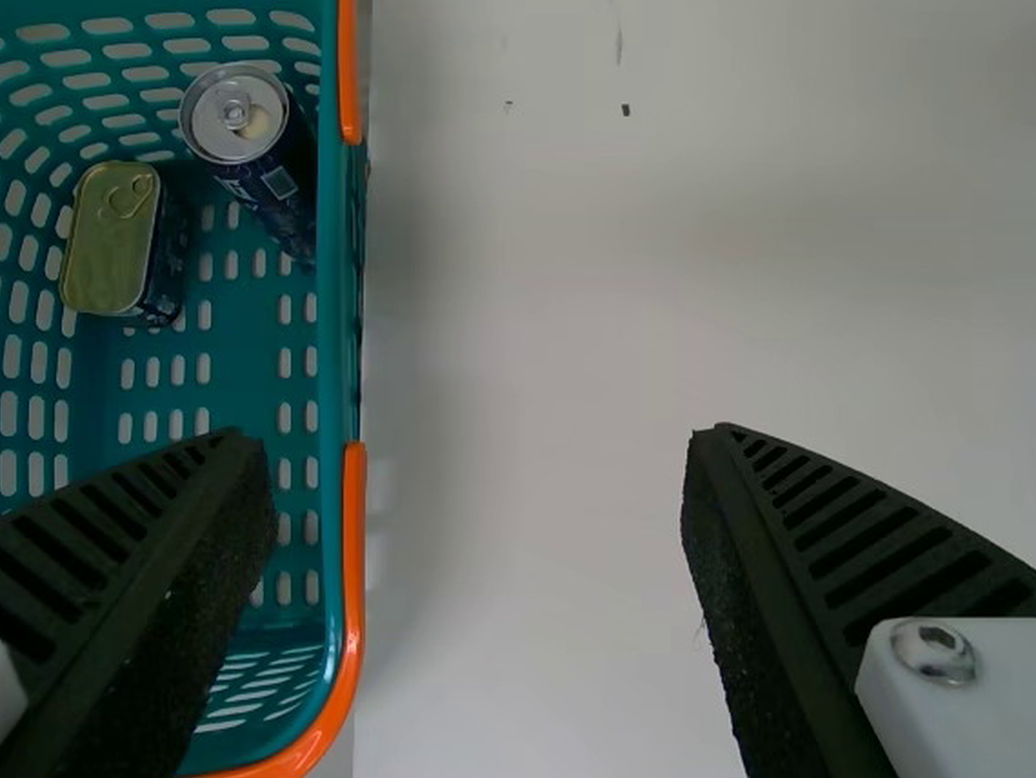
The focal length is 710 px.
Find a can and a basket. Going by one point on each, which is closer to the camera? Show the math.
Can: at (240, 120), depth ≈ 34.1 cm
Basket: at (75, 55), depth ≈ 38.8 cm
Depths: 34.1 < 38.8
Answer: can
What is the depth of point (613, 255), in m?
0.336
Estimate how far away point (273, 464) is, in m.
0.465
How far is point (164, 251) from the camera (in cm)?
45.4
